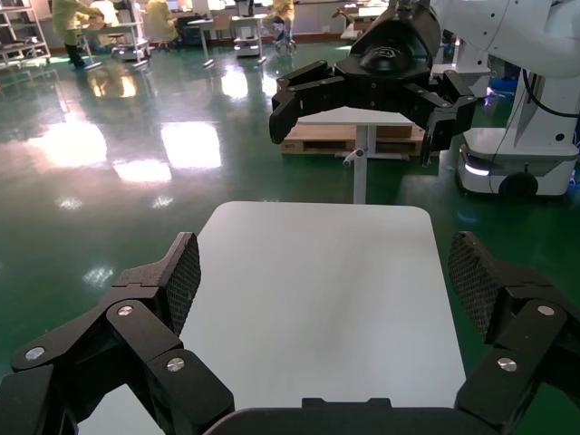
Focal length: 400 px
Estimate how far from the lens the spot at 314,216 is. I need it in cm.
97
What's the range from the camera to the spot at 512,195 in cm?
203
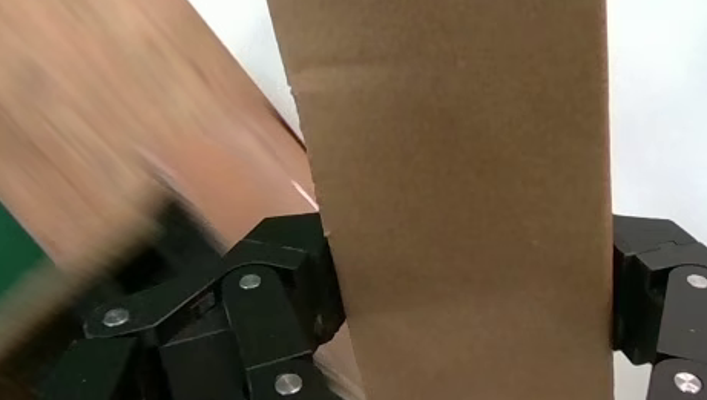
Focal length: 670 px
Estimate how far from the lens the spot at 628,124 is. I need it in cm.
48
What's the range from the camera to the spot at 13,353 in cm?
51
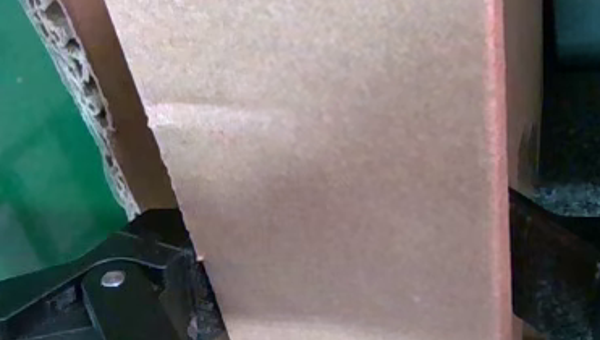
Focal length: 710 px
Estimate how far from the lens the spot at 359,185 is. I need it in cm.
12
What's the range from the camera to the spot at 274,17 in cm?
10
